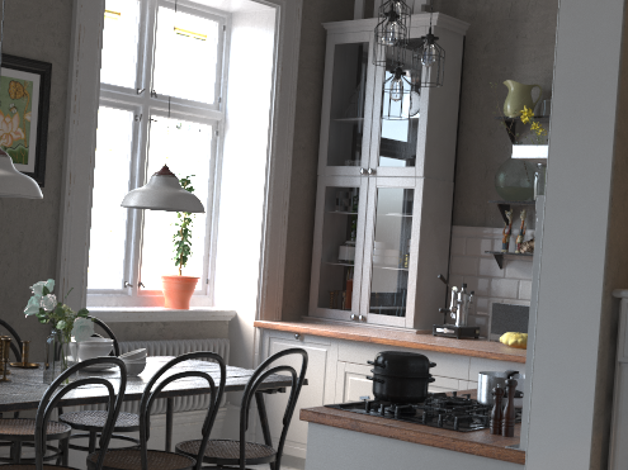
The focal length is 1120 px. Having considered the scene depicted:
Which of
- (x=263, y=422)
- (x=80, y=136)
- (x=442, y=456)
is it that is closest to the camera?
(x=442, y=456)

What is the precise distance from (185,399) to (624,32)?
4369 millimetres

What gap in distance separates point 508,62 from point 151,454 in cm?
349

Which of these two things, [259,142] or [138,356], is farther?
[259,142]

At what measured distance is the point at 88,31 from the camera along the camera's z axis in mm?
5712

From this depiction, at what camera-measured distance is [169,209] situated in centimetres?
476

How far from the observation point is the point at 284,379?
16.6 feet

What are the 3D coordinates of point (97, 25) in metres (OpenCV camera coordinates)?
(-1.11, -1.07, 5.76)

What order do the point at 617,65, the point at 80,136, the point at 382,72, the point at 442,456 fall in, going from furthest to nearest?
the point at 382,72 → the point at 80,136 → the point at 442,456 → the point at 617,65

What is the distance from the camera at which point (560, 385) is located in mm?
2805

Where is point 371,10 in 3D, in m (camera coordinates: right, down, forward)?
(0.37, -1.48, 7.49)

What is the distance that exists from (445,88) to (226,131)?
1392 mm

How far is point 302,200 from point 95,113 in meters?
1.80

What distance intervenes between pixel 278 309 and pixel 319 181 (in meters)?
0.86

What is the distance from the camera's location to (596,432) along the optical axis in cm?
275

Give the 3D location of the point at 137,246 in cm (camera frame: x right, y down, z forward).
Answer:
(-104, 7, 658)

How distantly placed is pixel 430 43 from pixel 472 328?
73.6 inches

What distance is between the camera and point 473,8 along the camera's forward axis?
700 centimetres

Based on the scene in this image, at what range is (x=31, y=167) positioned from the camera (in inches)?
216

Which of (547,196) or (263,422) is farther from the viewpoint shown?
(263,422)

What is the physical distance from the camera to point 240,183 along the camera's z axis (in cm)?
700

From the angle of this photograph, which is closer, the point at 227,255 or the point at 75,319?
the point at 75,319

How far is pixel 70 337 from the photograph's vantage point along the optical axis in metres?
4.33
